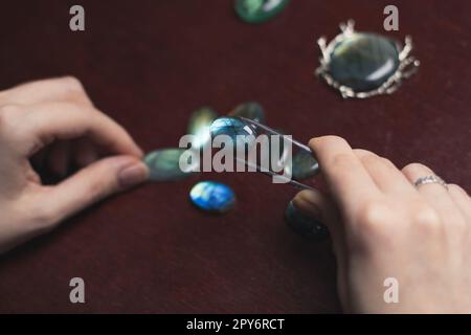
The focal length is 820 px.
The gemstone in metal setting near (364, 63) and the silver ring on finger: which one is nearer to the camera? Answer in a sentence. In the comparison between the gemstone in metal setting near (364, 63) and the silver ring on finger, the closer to the camera is the silver ring on finger.
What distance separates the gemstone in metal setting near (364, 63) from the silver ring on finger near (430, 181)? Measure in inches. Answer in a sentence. As the crow flies, the gemstone in metal setting near (364, 63) to the silver ring on finger near (430, 181) is 3.6 inches.
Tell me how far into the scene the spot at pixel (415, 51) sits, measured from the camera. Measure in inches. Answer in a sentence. In camera coordinates, the spot at pixel (415, 51) has a depth of 17.8 inches.
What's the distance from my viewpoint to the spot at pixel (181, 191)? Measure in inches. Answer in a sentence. From the viewpoint of this photo, the spot at pixel (181, 191) is 17.3 inches away.
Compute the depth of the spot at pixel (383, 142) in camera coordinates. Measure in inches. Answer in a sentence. Judging by eye, the spot at pixel (383, 142) is 16.9 inches from the camera.
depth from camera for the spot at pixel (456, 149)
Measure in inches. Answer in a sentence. Seen from the camera, the spot at pixel (456, 149) lies at a depth of 16.7 inches.
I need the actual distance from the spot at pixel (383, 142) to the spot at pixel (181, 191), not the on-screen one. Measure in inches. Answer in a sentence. distance from the spot at pixel (383, 142) to the spot at pixel (181, 191) is roughly 4.3 inches
